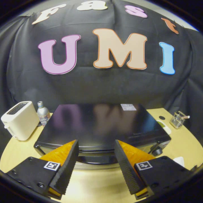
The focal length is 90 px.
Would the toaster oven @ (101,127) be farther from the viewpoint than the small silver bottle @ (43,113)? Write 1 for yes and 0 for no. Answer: 0
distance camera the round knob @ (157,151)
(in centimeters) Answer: roughly 17.6 centimeters
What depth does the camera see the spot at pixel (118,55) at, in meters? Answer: roughly 0.493 meters
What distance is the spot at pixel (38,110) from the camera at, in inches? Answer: roughly 14.9 inches
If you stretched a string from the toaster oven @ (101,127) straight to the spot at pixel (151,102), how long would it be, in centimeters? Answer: roughly 61.8 centimeters
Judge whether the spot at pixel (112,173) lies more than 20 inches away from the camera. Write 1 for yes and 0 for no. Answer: 0
